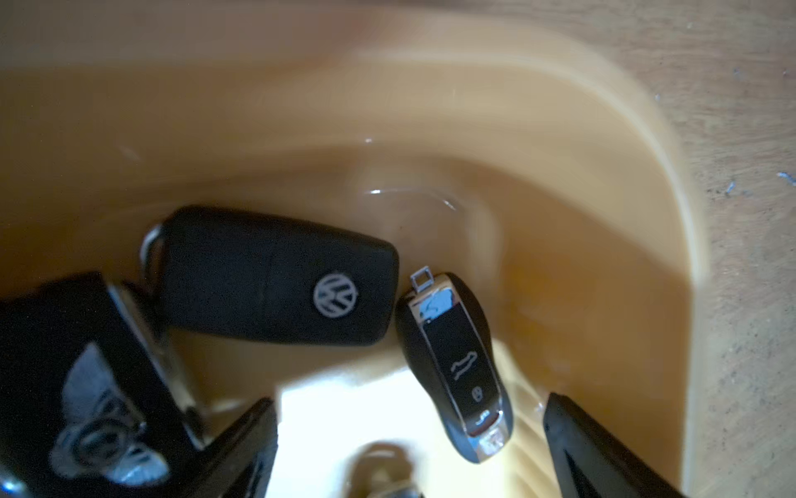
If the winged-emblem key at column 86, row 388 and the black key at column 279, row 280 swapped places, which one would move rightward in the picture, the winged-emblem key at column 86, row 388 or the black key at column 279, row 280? the winged-emblem key
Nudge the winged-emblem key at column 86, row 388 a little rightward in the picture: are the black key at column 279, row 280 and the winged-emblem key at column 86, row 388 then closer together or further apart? closer together
